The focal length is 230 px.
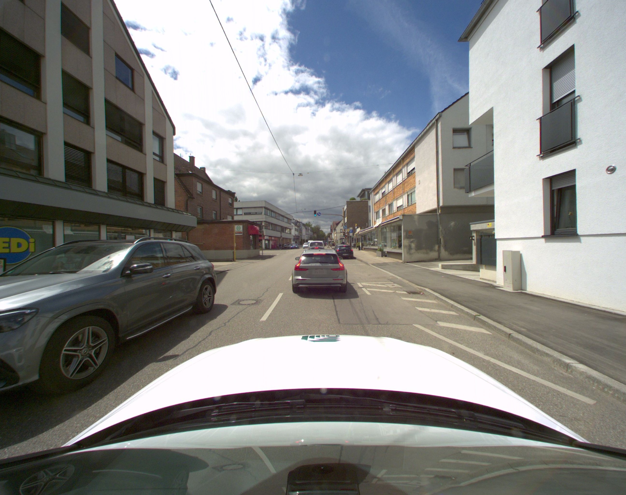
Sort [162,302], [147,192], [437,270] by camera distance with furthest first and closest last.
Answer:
[147,192] → [437,270] → [162,302]

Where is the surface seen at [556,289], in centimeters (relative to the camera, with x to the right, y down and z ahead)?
(626, 111, 613)

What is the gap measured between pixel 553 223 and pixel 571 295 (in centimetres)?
189

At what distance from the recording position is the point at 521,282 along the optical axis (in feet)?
23.5

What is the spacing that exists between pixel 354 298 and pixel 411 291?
2331 millimetres

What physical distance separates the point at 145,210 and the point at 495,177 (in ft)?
54.3

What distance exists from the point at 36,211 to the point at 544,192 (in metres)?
16.3

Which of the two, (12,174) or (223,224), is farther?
(223,224)

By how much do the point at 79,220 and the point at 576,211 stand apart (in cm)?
1683

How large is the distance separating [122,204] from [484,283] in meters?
16.3

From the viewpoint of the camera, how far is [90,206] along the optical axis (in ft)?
32.9

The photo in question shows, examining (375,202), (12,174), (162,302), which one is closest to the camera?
(162,302)

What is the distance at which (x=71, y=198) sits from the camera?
925 cm

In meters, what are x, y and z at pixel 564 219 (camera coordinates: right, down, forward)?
(6.72, -0.72, 6.38)

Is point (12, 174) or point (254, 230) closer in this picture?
point (12, 174)

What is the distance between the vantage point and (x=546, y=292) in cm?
640

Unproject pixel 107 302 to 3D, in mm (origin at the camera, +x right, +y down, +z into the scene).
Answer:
(-2694, 714, 3007)

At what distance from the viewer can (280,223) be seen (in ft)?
240

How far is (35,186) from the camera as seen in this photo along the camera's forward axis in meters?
8.10

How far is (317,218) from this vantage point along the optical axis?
38.1 m

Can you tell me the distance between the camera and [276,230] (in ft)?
231

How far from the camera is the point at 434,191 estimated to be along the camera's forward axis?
17311 mm

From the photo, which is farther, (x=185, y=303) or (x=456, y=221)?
(x=456, y=221)
